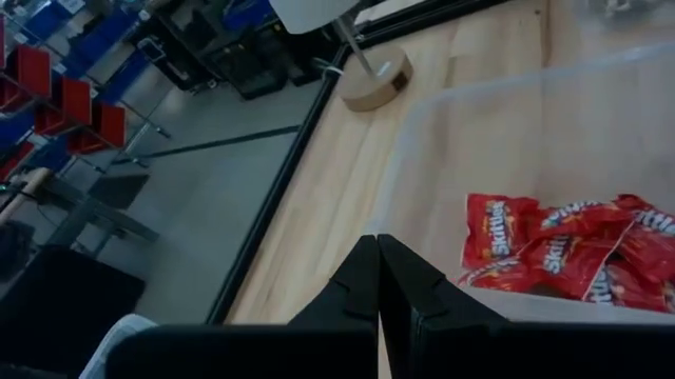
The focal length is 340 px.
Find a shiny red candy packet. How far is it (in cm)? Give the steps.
Pixel: (500, 214)
Opposite edges: (469, 231), (526, 234)
Size in pixels = sqrt((526 - 469)^2 + (234 - 231)^2) = 57 px
True size ≈ 5.5 cm
Distance from the camera = focal length * true size / size in pixels = 340 * 5.5 / 57 = 32.8 cm
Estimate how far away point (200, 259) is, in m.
2.083
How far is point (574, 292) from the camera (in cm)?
26.9
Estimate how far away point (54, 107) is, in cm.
302.7
